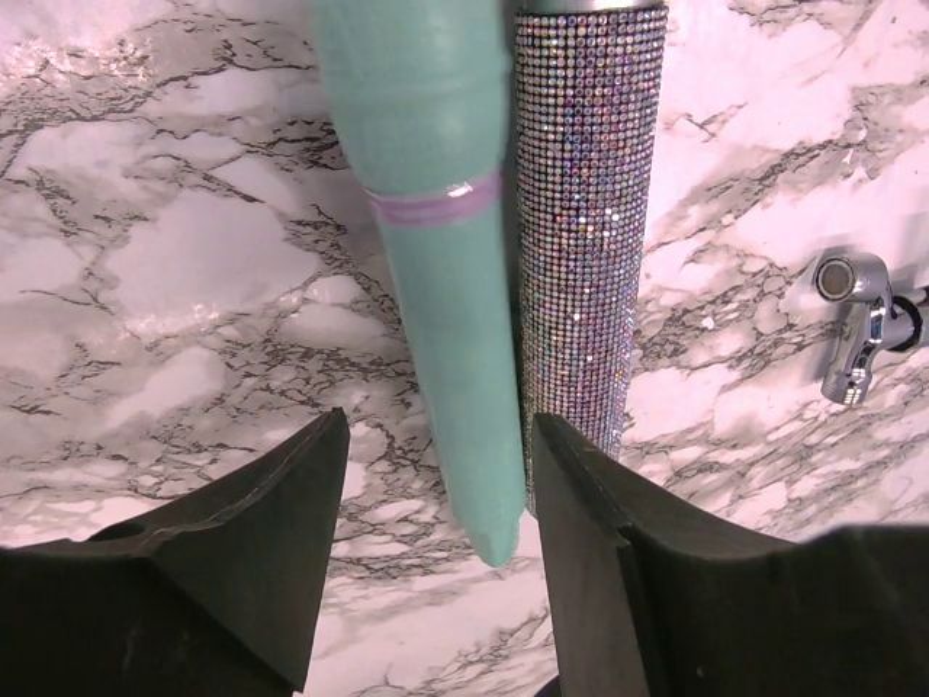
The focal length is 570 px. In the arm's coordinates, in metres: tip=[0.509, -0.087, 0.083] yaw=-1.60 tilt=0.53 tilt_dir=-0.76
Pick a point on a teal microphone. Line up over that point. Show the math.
Teal microphone: pixel (414, 71)
Going straight down, the gripper lands at: (387, 334)
Gap right in the image: about 0.002 m
Gap up in the image: about 0.083 m
Image right, in the arm's axes = (cos(yaw), sin(yaw)) = (cos(-1.60), sin(-1.60)) = (-0.029, -1.000)
Image up, in the arm's axes = (-sin(yaw), cos(yaw)) = (1.000, -0.029)
Move = gap right * image right + gap up * image up = 0.002 * (-0.029, -1.000) + 0.083 * (1.000, -0.029) = (0.083, -0.004) m
New position = tip + move = (0.509, -0.087) + (0.083, -0.004) = (0.592, -0.091) m
Distance to move = sqrt(0.083^2 + (-0.004)^2) = 0.083 m
Lined up before the move (within 0.02 m)? 0.083 >= 0.02, so no
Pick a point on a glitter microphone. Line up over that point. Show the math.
Glitter microphone: pixel (588, 54)
Going straight down, the gripper lands at: (387, 334)
Gap right in the image: about 0.044 m
Gap up in the image: about 0.086 m
Image right, in the arm's axes = (cos(yaw), sin(yaw)) = (cos(-1.60), sin(-1.60)) = (-0.029, -1.000)
Image up, in the arm's axes = (-sin(yaw), cos(yaw)) = (1.000, -0.029)
Move = gap right * image right + gap up * image up = 0.044 * (-0.029, -1.000) + 0.086 * (1.000, -0.029) = (0.085, -0.046) m
New position = tip + move = (0.509, -0.087) + (0.085, -0.046) = (0.594, -0.133) m
Distance to move = sqrt(0.085^2 + (-0.046)^2) = 0.097 m
Lined up before the move (within 0.02 m)? 0.097 >= 0.02, so no
